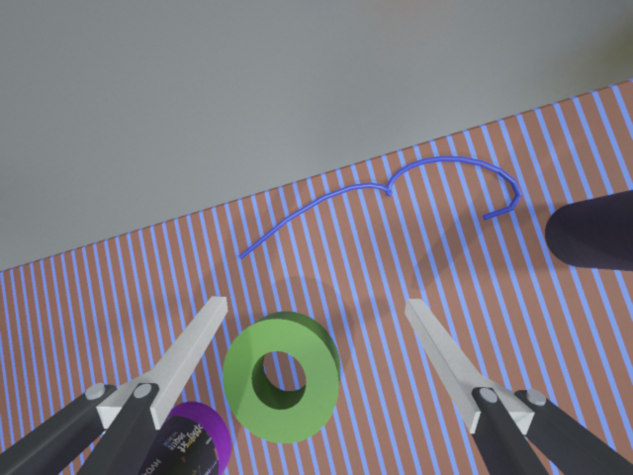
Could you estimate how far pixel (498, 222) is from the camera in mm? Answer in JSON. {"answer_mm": 144}
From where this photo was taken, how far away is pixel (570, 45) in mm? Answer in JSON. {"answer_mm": 752}
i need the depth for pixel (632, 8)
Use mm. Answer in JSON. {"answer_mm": 731}
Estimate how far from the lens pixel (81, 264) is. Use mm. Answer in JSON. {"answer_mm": 187}
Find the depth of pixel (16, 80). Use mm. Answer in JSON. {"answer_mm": 1091}
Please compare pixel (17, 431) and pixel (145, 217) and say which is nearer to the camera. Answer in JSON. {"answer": "pixel (17, 431)"}
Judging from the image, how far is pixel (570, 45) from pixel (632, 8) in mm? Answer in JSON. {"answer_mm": 187}
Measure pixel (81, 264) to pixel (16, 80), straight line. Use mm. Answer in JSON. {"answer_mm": 1617}
